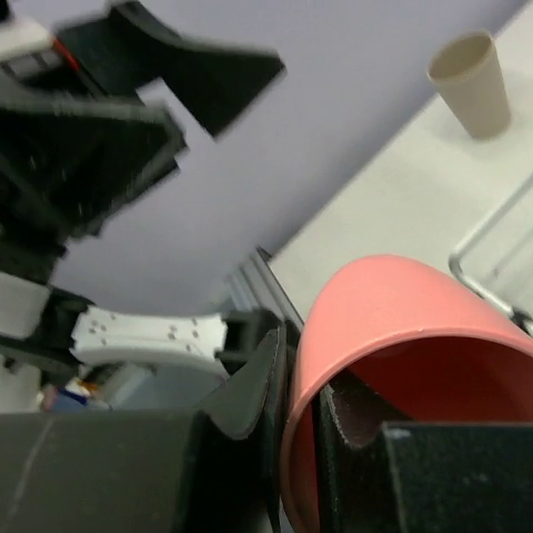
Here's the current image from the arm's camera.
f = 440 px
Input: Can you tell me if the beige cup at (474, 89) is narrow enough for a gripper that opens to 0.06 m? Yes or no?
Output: No.
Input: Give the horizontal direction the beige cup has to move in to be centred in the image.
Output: left
